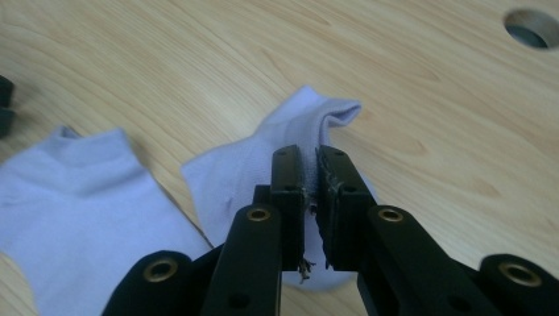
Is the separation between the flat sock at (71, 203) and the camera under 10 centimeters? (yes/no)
No.
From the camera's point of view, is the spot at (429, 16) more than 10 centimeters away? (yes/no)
Yes.
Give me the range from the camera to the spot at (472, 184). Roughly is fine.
Looks like 18 centimeters.
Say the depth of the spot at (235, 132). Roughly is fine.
About 19 centimeters.
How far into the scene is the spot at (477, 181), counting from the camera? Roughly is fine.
Its depth is about 18 centimeters.
